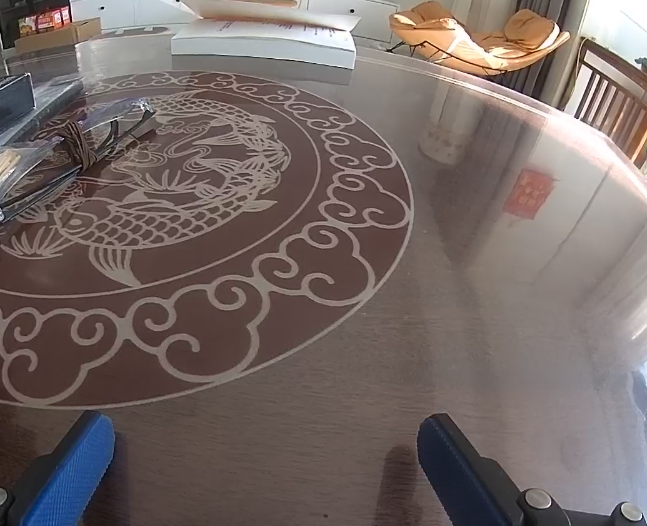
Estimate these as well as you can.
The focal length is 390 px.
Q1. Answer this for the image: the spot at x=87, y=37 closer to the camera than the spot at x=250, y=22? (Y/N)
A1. N

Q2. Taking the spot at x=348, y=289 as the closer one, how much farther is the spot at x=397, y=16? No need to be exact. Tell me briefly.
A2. My estimate is 155 cm.

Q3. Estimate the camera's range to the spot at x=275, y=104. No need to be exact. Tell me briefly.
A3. Roughly 28 cm.

